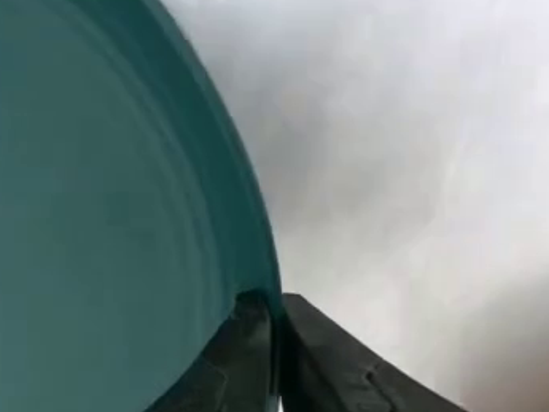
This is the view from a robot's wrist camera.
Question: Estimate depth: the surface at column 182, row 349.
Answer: Around 143mm.

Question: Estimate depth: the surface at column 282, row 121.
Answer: Around 144mm.

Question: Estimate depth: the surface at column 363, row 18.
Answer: Around 139mm.

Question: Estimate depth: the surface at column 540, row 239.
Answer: Around 159mm.

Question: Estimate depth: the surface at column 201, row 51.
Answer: Around 138mm.

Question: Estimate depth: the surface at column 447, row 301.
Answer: Around 162mm.

